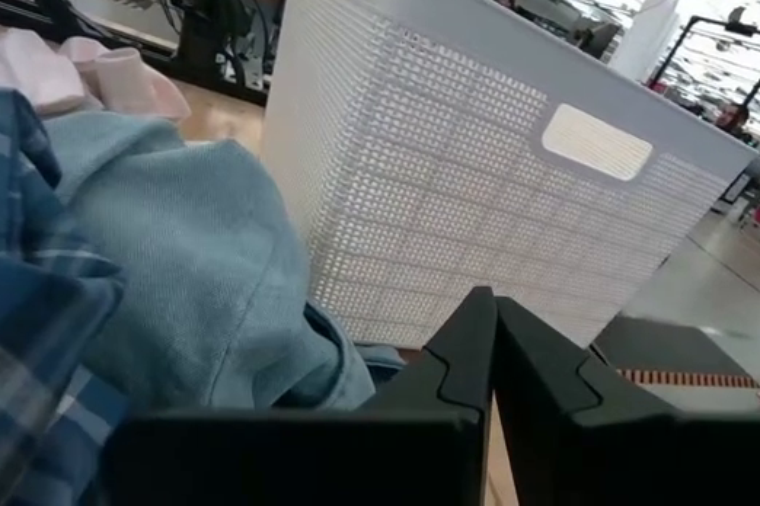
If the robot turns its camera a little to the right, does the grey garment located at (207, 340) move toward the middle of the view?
No
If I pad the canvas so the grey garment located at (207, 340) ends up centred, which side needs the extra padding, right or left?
Left
